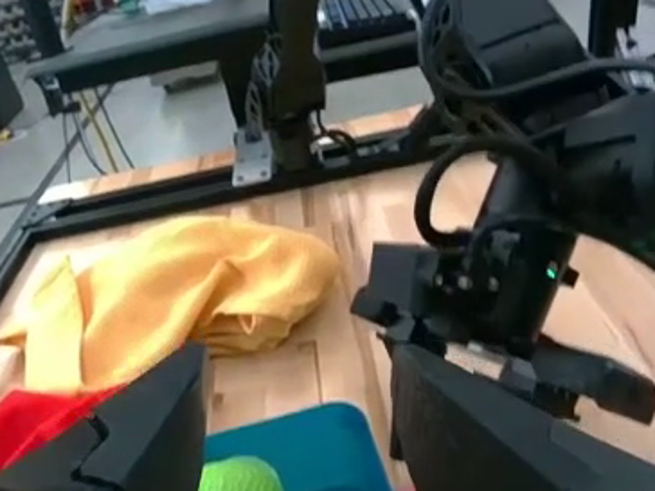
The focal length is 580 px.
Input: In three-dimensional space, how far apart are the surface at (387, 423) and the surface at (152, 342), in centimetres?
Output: 23.3
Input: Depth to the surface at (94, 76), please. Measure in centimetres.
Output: 123.0
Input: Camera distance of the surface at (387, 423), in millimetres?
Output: 501
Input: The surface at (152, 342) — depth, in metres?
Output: 0.548
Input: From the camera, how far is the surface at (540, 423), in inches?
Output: 3.0
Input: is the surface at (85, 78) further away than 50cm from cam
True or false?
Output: true
